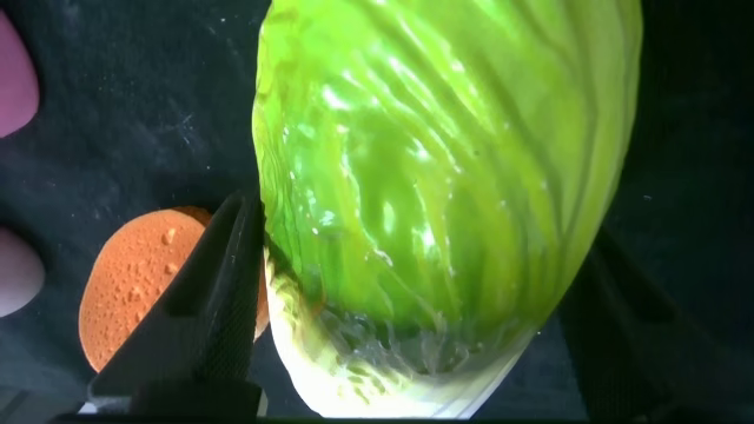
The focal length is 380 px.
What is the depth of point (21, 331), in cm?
34.2
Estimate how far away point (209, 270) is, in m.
0.09
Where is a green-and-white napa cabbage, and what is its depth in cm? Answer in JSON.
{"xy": [448, 153], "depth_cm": 6.7}
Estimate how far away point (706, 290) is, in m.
0.14
